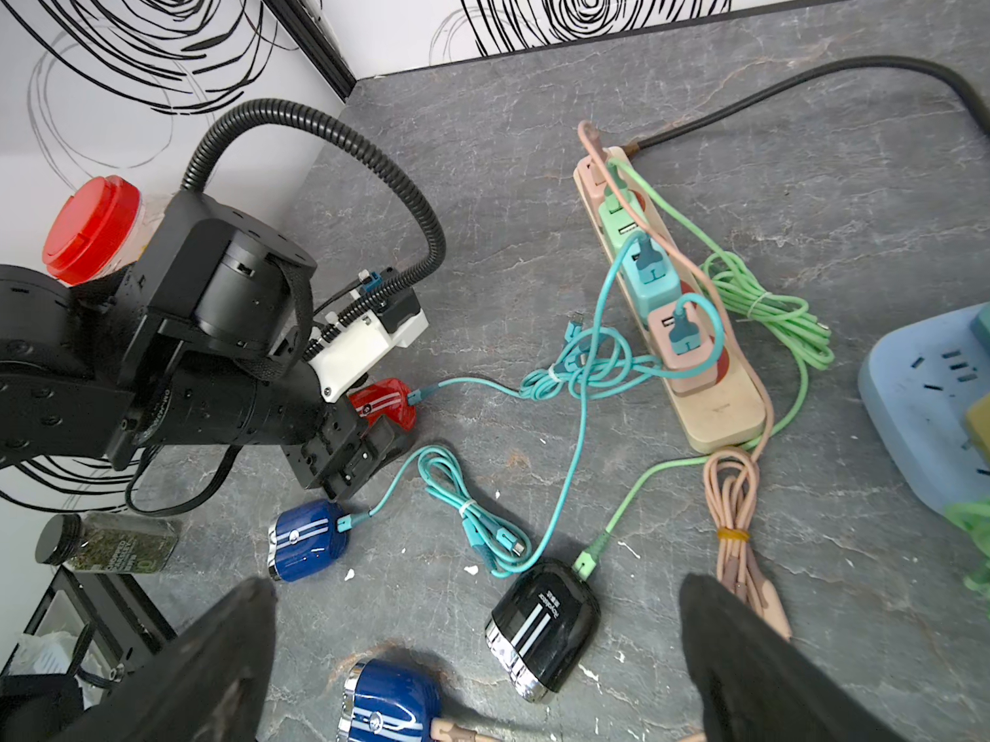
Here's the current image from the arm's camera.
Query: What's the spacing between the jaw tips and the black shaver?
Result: 20.7 cm
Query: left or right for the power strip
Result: Right
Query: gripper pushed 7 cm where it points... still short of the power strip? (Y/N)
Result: Y
